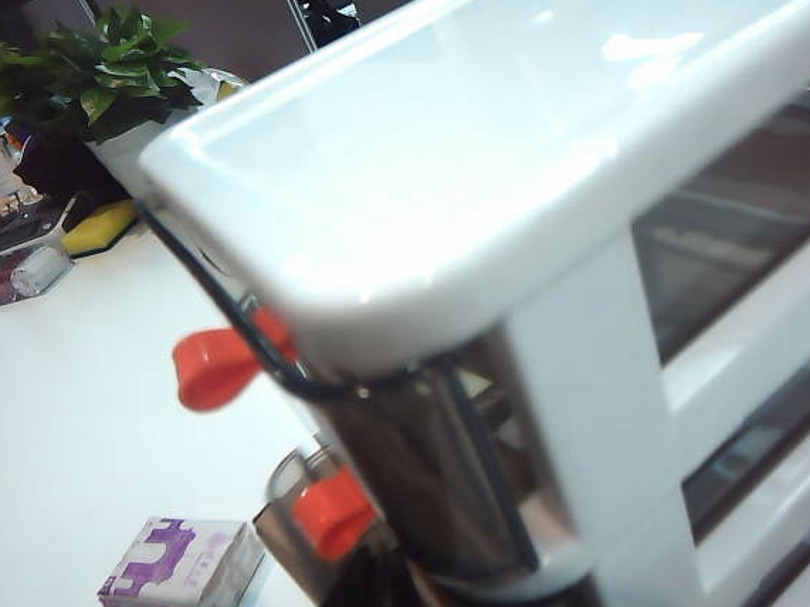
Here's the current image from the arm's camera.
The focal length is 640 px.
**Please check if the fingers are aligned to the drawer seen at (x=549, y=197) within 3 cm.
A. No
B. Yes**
A. No

